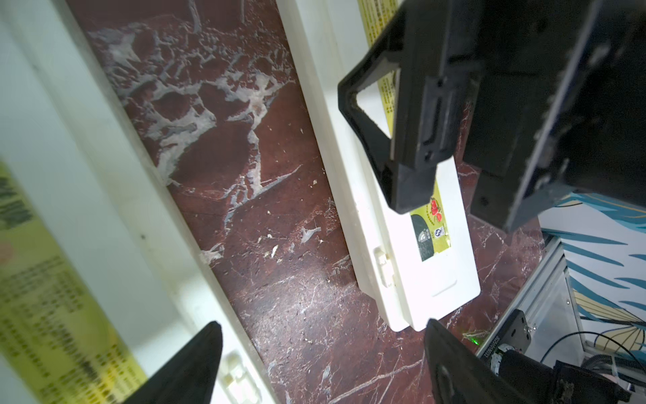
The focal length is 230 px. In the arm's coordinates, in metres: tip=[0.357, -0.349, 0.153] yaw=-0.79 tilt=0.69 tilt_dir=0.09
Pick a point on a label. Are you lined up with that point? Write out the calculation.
Label: pixel (64, 348)
Going straight down, the gripper lands at: (255, 265)
Gap right in the picture: about -0.094 m
Gap up in the picture: about -0.005 m
Picture right, in the arm's axes = (cos(yaw), sin(yaw)) = (cos(-0.79), sin(-0.79)) = (0.704, -0.710)
Picture up, in the arm's axes = (-sin(yaw), cos(yaw)) = (0.710, 0.704)
Move = gap right * picture right + gap up * picture up = -0.094 * (0.704, -0.710) + (-0.005) * (0.710, 0.704) = (-0.070, 0.063) m
Target = tip + move = (0.357, -0.349) + (-0.070, 0.063) = (0.287, -0.286) m
Distance to move = sqrt((-0.070)^2 + 0.063^2) = 0.094 m
Lined up (within 0.02 m)? 0.094 >= 0.02, so no
